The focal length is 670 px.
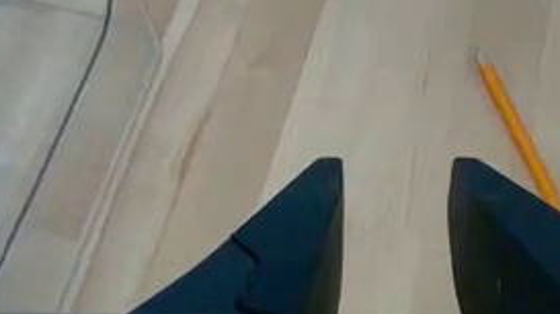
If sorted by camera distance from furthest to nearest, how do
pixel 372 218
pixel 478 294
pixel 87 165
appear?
pixel 87 165 > pixel 372 218 > pixel 478 294

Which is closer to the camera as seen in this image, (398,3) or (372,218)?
(372,218)

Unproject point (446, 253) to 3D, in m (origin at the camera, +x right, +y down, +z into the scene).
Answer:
(0.090, 0.051, 0.360)

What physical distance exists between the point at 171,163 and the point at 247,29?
0.097 m

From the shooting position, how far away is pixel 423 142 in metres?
0.382

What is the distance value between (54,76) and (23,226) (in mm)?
95

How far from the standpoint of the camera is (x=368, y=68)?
40.2 centimetres

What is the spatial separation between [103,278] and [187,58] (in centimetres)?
13.8

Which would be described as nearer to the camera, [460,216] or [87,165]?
[460,216]

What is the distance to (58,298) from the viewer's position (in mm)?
381

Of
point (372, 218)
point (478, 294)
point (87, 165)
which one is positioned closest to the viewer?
point (478, 294)

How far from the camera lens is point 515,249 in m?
0.075

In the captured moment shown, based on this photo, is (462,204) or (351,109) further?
(351,109)

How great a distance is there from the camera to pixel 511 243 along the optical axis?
0.249 feet

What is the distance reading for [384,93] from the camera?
395mm

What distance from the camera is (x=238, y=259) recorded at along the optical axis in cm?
7.2

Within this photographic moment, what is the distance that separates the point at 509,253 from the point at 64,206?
355 millimetres

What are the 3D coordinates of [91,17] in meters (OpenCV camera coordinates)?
(-0.123, -0.092, 0.440)

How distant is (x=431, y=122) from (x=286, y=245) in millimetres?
324

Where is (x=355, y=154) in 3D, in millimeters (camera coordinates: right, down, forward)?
(44, -2, 385)

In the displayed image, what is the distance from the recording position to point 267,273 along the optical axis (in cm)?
7.0

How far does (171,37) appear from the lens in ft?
1.401

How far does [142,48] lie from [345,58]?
0.426ft
